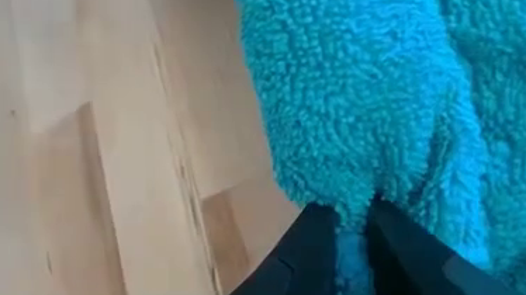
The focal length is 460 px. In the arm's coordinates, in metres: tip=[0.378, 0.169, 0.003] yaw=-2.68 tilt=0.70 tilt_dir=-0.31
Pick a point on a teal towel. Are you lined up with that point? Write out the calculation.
Teal towel: at (393, 190)
Spot straight below the gripper: (357, 217)
Gap right in the picture ≈ 0.012 m
Gap up in the picture ≈ 0.006 m
Picture right, in the arm's axes = (cos(yaw), sin(yaw)) = (cos(-2.68), sin(-2.68)) = (-0.895, -0.445)
Picture up, in the arm's axes = (-sin(yaw), cos(yaw)) = (0.445, -0.895)
Move = gap right × picture right + gap up × picture up = 0.012 × (-0.895, -0.445) + 0.006 × (0.445, -0.895) = (-0.008, -0.011) m
Target = tip + move = (0.378, 0.169) + (-0.008, -0.011) = (0.370, 0.158) m
Length of the move = √((-0.008)² + (-0.011)²) = 0.014 m
Lined up (within 0.02 m)? 0.014 < 0.02, so yes
